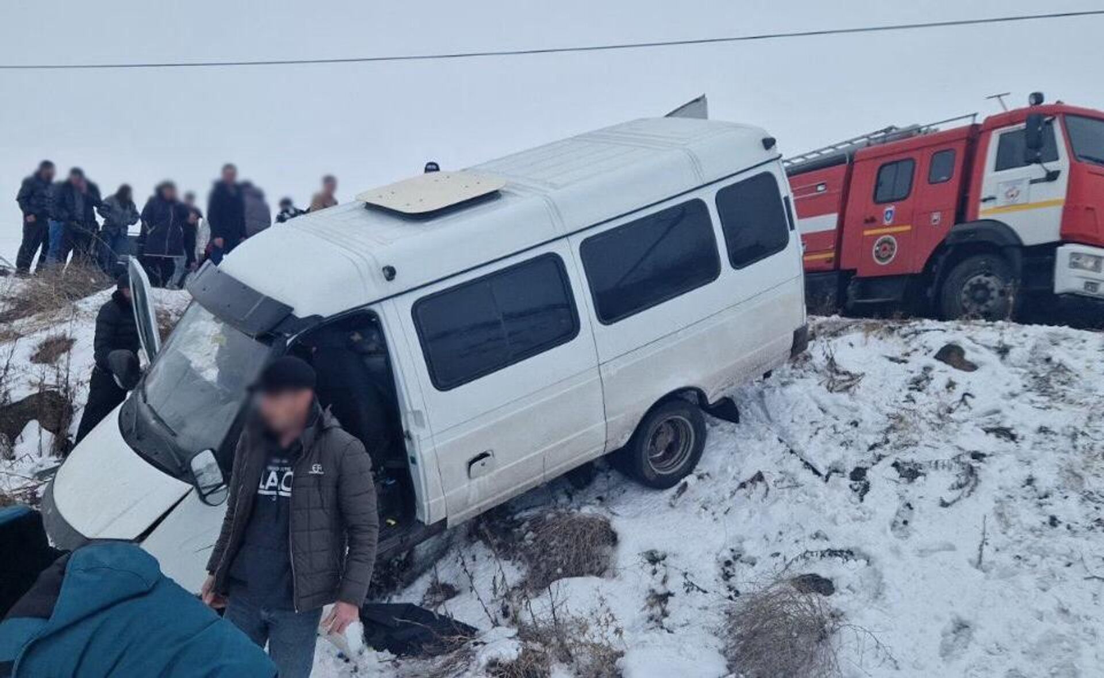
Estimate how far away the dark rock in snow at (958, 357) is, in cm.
681.2
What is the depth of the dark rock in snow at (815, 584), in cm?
488.3
